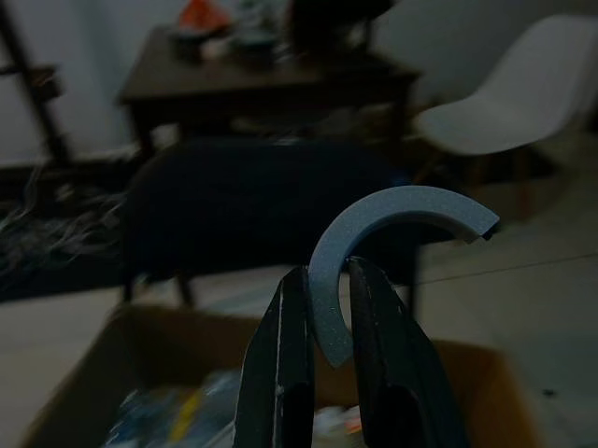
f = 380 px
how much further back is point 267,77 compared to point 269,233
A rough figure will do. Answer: Estimated 0.36 metres.
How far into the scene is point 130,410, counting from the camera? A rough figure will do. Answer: 0.50 metres from the camera.
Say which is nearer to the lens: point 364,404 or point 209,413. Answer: Should be point 364,404.
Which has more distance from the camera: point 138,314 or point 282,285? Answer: Farther: point 138,314
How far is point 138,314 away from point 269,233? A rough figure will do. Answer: About 0.20 metres.
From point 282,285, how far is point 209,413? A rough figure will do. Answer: The distance is about 0.48 metres.
